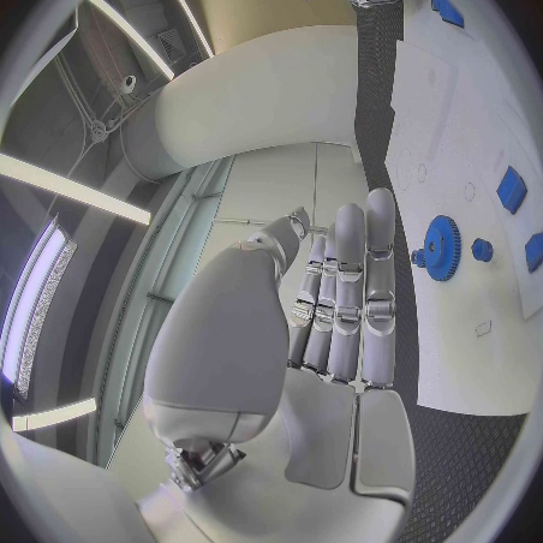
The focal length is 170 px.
Identify whichever of pixel (142, 192) and pixel (342, 186) lies farther from the camera.
pixel (142, 192)
Compute the depth of pixel (135, 268) in camera coordinates. In m, please. Roughly is fine. Just the number.
1.2
Find the depth of pixel (132, 231). In m, please. Roughly is fine. Just the number.
1.3
How far is pixel (155, 156) from where the picture was taken? In m, please. Roughly is fine. Just the number.
1.3
What distance separates pixel (167, 166) from the camera? In m, please. Roughly is fine. Just the number.
1.4
